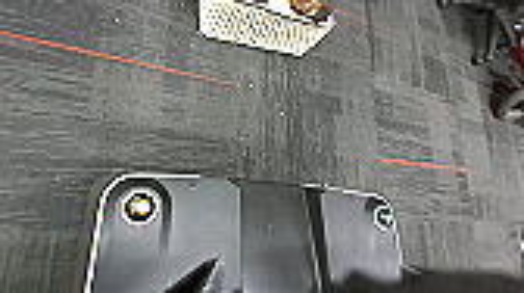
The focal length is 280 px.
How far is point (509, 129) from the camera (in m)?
1.77
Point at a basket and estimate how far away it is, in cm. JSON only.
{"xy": [260, 26], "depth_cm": 83.6}
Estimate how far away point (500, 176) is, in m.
1.59
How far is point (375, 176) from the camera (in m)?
1.10
